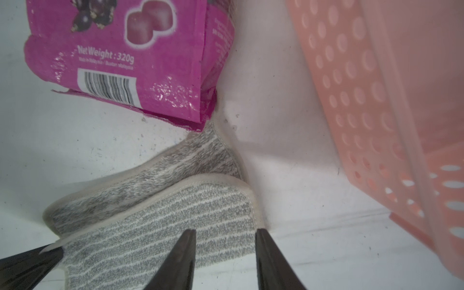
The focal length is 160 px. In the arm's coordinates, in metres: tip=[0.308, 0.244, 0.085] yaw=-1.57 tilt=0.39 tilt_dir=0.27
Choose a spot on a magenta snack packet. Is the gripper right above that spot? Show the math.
Magenta snack packet: pixel (139, 54)
Going straight down, the gripper lands at: (235, 194)
Error right in the image ≈ -0.061 m
Error up in the image ≈ 0.104 m
Image right, in the arm's axes = (cos(yaw), sin(yaw)) = (cos(-1.57), sin(-1.57)) = (0.001, -1.000)
Image up, in the arm's axes = (-sin(yaw), cos(yaw)) = (1.000, 0.001)
Move = error right · image right + error up · image up = -0.061 · (0.001, -1.000) + 0.104 · (1.000, 0.001) = (0.104, 0.061) m
New position = tip + move = (0.308, 0.244) + (0.104, 0.061) = (0.412, 0.305) m
Distance to move = √(0.104² + 0.061²) = 0.121 m
Lined up (within 0.02 m)? 0.121 ≥ 0.02, so no
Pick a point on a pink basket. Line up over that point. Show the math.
Pink basket: pixel (384, 52)
Going straight down, the gripper lands at: (235, 194)
Error right in the image ≈ 0.065 m
Error up in the image ≈ 0.087 m
Image right, in the arm's axes = (cos(yaw), sin(yaw)) = (cos(-1.57), sin(-1.57)) = (0.001, -1.000)
Image up, in the arm's axes = (-sin(yaw), cos(yaw)) = (1.000, 0.001)
Move = error right · image right + error up · image up = 0.065 · (0.001, -1.000) + 0.087 · (1.000, 0.001) = (0.087, -0.065) m
New position = tip + move = (0.308, 0.244) + (0.087, -0.065) = (0.395, 0.179) m
Distance to move = √(0.087² + (-0.065)²) = 0.109 m
Lined up to begin with (within 0.02 m)? 0.109 ≥ 0.02, so no
